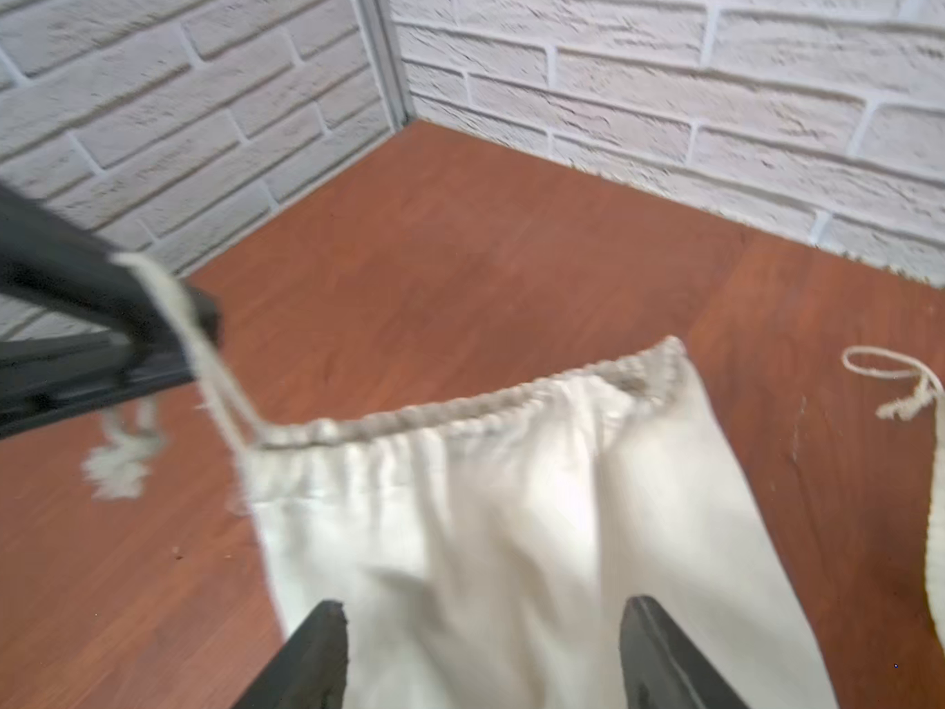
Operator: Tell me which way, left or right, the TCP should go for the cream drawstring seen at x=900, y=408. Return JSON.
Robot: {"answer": "right"}
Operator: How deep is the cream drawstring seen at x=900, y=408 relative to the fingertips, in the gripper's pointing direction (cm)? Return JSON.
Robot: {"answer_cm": 22.0}
